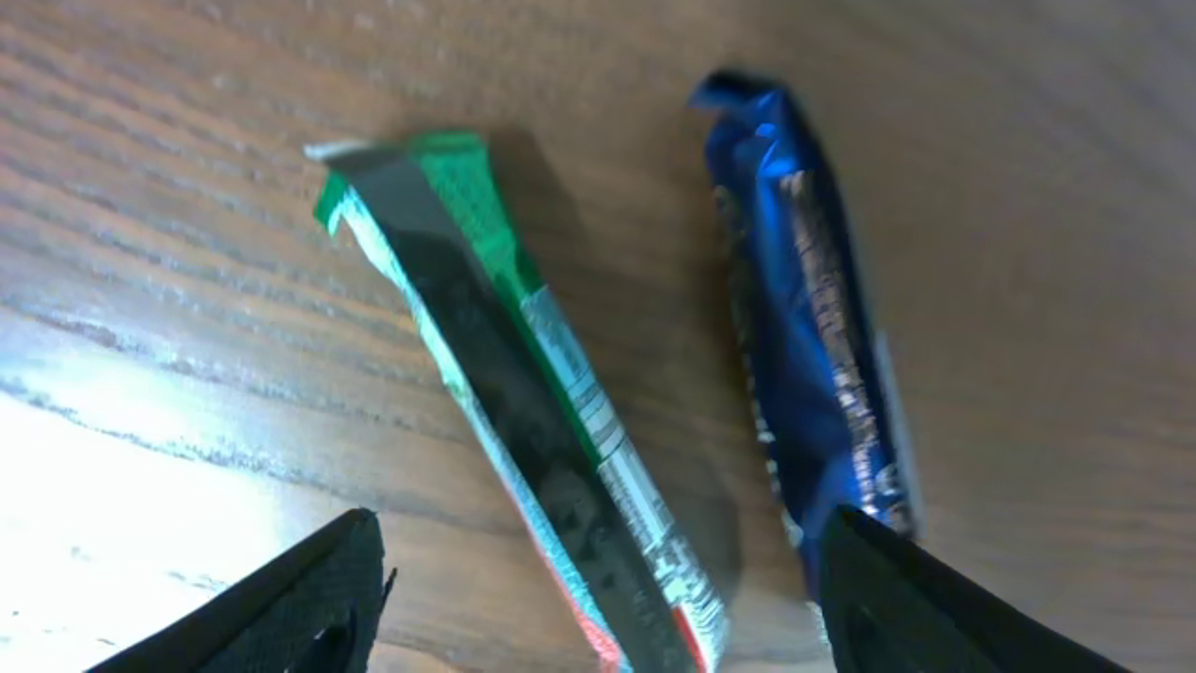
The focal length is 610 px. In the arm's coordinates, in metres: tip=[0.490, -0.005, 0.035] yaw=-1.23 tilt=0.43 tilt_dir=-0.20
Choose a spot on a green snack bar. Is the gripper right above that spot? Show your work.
Green snack bar: pixel (514, 393)
Going straight down, the gripper lands at: (572, 521)
Error right in the image: about -0.010 m
Error up in the image: about 0.024 m
Image right, in the arm's axes = (cos(yaw), sin(yaw)) = (cos(-1.23), sin(-1.23)) = (0.334, -0.942)
Image up, in the arm's axes = (-sin(yaw), cos(yaw)) = (0.942, 0.334)
Move = error right * image right + error up * image up = -0.010 * (0.334, -0.942) + 0.024 * (0.942, 0.334) = (0.019, 0.017) m
Goal = tip + move = (0.490, -0.005) + (0.019, 0.017) = (0.509, 0.012) m
Length of the move = sqrt(0.019^2 + 0.017^2) = 0.025 m
Lined up (within 0.02 m)? 0.025 >= 0.02, so no
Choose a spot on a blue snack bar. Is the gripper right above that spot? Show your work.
Blue snack bar: pixel (804, 356)
Going straight down, the gripper lands at: (572, 521)
Error right in the image: about 0.050 m
Error up in the image: about 0.029 m
Image right, in the arm's axes = (cos(yaw), sin(yaw)) = (cos(-1.23), sin(-1.23)) = (0.334, -0.942)
Image up, in the arm's axes = (-sin(yaw), cos(yaw)) = (0.942, 0.334)
Move = error right * image right + error up * image up = 0.050 * (0.334, -0.942) + 0.029 * (0.942, 0.334) = (0.044, -0.037) m
Goal = tip + move = (0.490, -0.005) + (0.044, -0.037) = (0.534, -0.042) m
Length of the move = sqrt(0.044^2 + (-0.037)^2) = 0.057 m
Lined up (within 0.02 m)? 0.057 >= 0.02, so no
